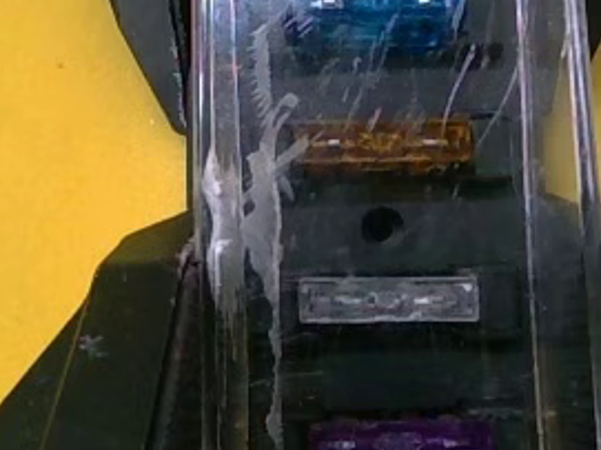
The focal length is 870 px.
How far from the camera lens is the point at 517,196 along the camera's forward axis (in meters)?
0.087

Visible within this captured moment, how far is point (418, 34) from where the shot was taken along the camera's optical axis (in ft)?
0.291

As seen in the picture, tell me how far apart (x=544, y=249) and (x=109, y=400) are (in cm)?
4.4

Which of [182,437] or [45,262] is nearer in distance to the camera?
[182,437]

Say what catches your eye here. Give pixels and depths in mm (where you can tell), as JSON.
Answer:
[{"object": "small fuses", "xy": [389, 302], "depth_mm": 86}, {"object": "clear cover", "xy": [384, 178]}]

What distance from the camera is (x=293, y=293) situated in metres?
0.087

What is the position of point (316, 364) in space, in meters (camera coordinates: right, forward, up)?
(0.001, 0.086, -0.014)

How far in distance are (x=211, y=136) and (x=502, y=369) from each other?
3.7 cm

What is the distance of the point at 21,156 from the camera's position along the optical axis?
0.130 meters

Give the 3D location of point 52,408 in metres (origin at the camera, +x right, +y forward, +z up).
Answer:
(-0.019, 0.066, -0.014)

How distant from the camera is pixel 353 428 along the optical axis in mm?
85

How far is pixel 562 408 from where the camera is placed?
0.086m

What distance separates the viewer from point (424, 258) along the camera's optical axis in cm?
8.7

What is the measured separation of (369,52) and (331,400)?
35mm

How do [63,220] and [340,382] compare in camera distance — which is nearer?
[340,382]

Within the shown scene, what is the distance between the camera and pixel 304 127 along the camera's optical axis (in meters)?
0.088

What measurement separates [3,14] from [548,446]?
0.328 feet

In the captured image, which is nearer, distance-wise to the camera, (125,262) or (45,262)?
(125,262)
